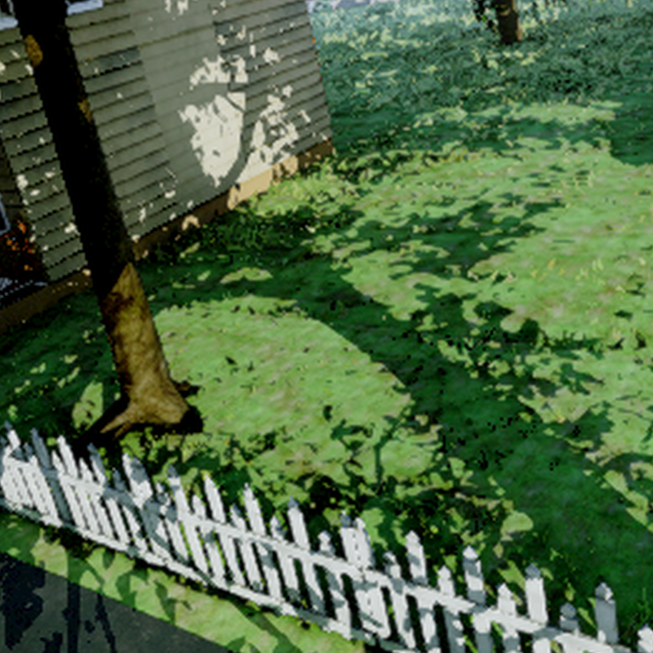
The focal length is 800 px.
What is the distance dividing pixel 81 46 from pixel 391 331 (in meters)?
7.01

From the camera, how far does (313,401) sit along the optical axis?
330 inches

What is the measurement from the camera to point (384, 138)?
18177 mm

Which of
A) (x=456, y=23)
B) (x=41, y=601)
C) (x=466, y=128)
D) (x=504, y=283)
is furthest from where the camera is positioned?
(x=456, y=23)

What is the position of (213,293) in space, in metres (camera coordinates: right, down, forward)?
(-1.62, -0.53, 11.67)

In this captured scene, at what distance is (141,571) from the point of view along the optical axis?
672 centimetres

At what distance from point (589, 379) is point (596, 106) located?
37.6 ft

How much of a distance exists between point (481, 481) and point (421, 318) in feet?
10.1

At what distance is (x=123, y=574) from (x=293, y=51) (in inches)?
495

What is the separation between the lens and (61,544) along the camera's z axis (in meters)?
7.25

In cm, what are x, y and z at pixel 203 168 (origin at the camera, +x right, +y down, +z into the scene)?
(-226, -299, 1474)

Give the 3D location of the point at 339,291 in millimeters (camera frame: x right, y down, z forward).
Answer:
(188, -525, 10850)

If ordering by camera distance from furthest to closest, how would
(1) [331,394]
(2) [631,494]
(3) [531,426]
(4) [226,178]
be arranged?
(4) [226,178] > (1) [331,394] > (3) [531,426] > (2) [631,494]

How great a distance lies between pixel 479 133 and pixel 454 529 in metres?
12.4

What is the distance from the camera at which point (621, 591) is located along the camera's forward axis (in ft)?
18.0

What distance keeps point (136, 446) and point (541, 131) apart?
11445 millimetres

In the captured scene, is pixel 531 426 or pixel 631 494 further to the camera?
pixel 531 426

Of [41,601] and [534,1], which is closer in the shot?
[41,601]

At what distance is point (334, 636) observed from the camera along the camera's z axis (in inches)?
225

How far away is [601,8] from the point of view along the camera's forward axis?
97.1 ft

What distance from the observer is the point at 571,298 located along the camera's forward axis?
366 inches

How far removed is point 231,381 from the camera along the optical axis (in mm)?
9122
